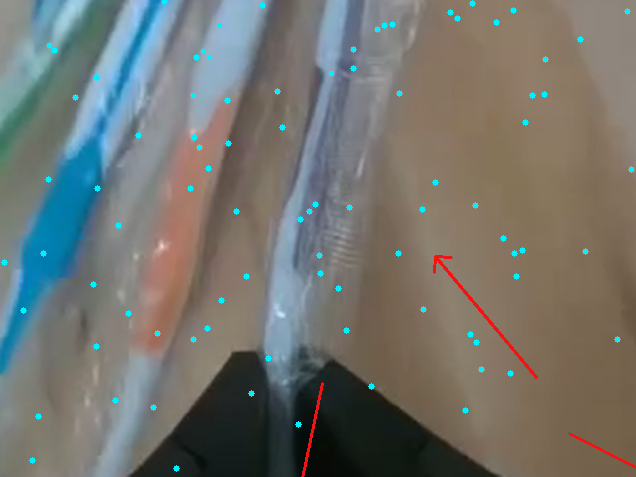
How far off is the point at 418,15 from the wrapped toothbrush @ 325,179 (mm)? 46
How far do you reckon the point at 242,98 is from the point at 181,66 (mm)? 18
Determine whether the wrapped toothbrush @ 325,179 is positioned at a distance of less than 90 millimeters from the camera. no
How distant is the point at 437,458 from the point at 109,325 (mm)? 100
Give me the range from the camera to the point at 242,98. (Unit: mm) 167
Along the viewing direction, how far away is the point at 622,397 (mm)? 133
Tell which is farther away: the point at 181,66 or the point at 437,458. point at 181,66
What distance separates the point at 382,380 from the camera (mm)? 140
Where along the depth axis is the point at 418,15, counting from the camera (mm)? 167
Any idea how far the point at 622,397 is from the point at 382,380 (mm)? 43
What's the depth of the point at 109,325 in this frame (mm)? 152
